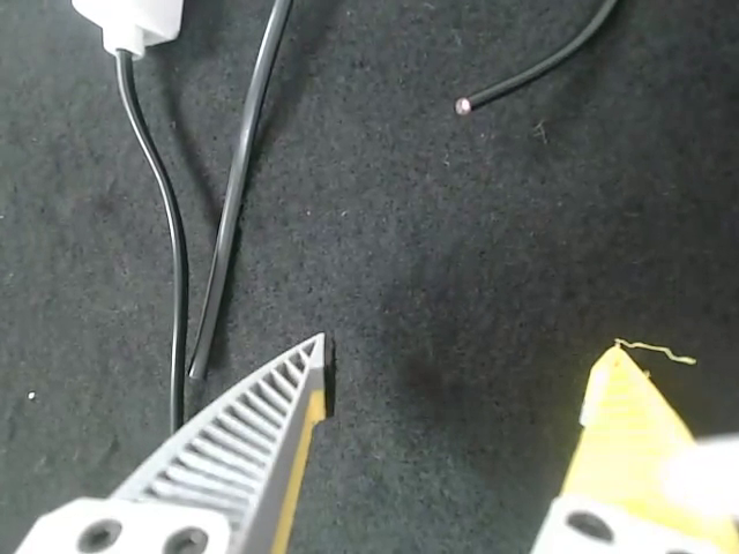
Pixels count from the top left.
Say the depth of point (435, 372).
Somewhere near 13.3 centimetres.
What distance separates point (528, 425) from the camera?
Close to 12.5 centimetres.
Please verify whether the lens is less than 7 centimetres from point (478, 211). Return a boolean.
false
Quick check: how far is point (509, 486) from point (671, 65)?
Roughly 10.5 centimetres in a straight line.
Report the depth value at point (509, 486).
12.6 centimetres or so.
